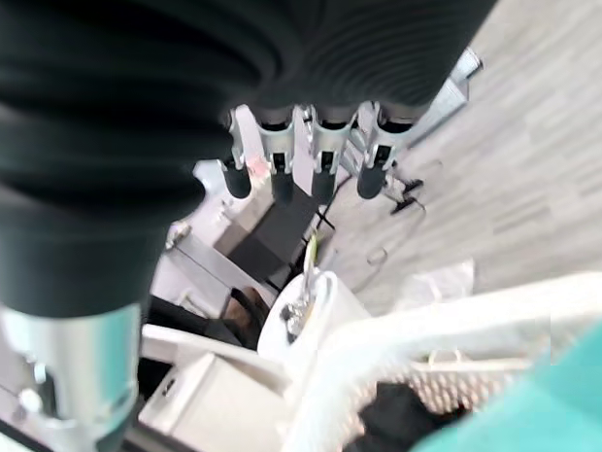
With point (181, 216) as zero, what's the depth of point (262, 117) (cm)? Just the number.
6.2
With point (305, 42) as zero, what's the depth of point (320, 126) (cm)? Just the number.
8.6
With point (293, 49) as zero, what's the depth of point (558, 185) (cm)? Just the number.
117.0
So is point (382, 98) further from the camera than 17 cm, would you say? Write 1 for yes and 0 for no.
0
